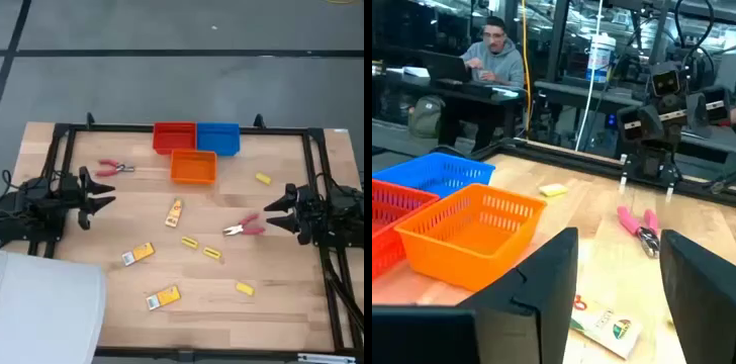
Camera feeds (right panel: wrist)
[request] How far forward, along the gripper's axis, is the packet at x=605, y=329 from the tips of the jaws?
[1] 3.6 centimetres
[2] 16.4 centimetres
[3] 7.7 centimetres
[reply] [2]
